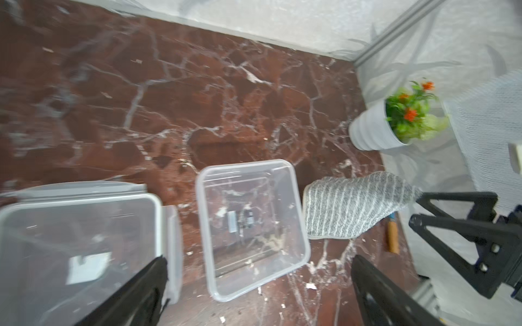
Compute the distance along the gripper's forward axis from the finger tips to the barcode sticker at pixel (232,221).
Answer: 0.195 m
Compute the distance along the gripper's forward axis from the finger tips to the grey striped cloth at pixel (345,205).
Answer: 0.223 m
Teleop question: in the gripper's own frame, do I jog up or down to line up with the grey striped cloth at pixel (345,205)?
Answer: down
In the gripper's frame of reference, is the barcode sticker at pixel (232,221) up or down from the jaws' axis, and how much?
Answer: down: 0.158 m
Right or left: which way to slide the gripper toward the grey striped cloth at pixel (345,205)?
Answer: right
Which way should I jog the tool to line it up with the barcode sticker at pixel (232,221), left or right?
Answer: left
